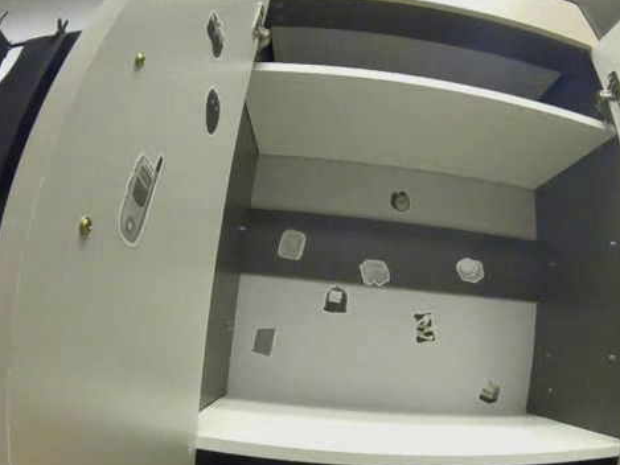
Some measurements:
Q1. Please determine whether the point at (602, 64) is closer to the camera than the shoe cabinet at (413, 439).
A1. nope

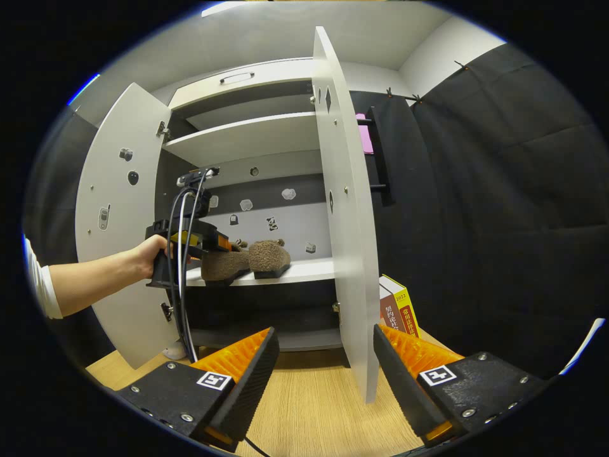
Q2. Please determine whether the point at (403, 268) is closer to the camera than the point at (203, 140).
A2. nope

